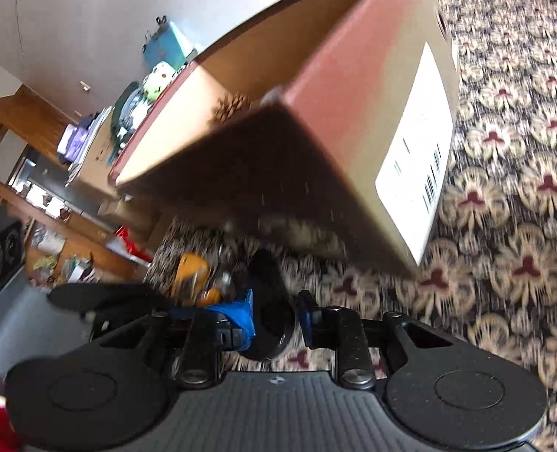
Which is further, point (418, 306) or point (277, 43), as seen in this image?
point (277, 43)

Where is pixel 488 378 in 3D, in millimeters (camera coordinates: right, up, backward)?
(50, -36, -44)

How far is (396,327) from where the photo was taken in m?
0.08

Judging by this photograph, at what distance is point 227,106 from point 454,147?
0.916 feet

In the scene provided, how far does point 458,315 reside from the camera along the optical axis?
108 millimetres

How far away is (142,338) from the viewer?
0.07m

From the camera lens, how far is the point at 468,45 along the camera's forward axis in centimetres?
17.6

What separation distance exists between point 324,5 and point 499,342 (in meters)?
0.27

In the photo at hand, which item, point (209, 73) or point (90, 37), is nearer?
point (209, 73)

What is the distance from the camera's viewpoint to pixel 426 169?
0.12m

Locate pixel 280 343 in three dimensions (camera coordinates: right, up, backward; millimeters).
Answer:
(1, -68, -150)

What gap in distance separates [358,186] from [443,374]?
0.188 feet

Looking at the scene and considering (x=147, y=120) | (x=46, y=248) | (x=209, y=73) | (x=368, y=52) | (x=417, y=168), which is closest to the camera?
(x=368, y=52)

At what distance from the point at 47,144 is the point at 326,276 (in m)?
2.17

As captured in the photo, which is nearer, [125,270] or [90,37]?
[90,37]

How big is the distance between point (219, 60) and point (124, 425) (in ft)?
1.25

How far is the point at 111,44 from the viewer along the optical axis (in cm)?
85.4

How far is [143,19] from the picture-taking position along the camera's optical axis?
0.70m

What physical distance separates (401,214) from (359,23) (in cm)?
7.3

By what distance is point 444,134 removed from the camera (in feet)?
0.45

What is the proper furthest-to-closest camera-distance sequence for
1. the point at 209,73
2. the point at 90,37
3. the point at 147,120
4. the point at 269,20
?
the point at 90,37 → the point at 209,73 → the point at 147,120 → the point at 269,20

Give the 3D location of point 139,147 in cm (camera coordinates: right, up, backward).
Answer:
(-17.0, 9.6, -29.9)

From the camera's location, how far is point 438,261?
0.13 meters
